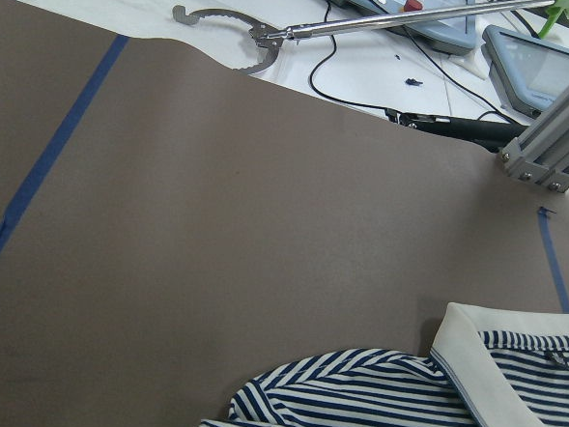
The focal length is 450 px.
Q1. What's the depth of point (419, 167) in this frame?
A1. Looks like 399 mm.

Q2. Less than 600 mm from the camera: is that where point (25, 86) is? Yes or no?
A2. Yes.

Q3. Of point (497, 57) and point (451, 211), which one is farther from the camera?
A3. Point (497, 57) is more distant.

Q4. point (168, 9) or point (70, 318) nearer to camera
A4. Point (70, 318).

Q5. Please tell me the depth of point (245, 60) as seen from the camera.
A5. Approximately 583 mm.

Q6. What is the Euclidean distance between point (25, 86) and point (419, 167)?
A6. Around 319 mm, point to point.

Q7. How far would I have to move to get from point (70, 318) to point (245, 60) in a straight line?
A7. They're about 430 mm apart.

